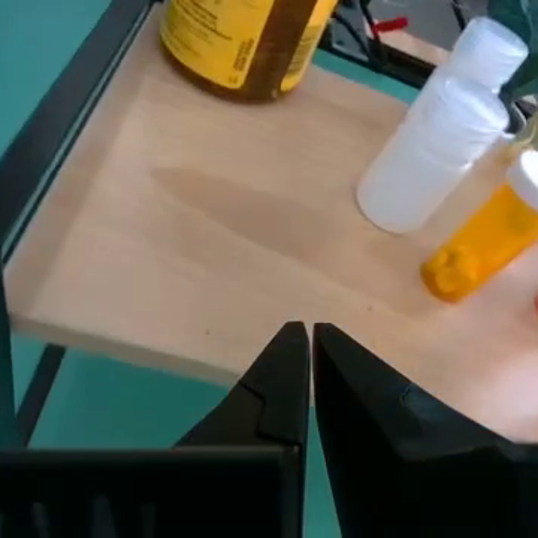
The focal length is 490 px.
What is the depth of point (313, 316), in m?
0.164
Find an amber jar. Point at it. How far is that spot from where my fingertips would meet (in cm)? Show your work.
Where the fingertips would meet: pixel (320, 349), depth ~ 10.9 cm
Amber jar: pixel (241, 44), depth ~ 19.4 cm
Forward = object depth - fingertip depth = 19.4 - 10.9 = 8.5 cm
Right of the fingertips ~ -2.3 cm
Down from the fingertips ~ -10.8 cm
Total distance = sqrt(forward**2 + right**2 + down**2) = sqrt(8.5**2 + (-2.3)**2 + (-10.8)**2) = 13.9 cm
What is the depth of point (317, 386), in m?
0.094
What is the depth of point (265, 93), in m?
0.218
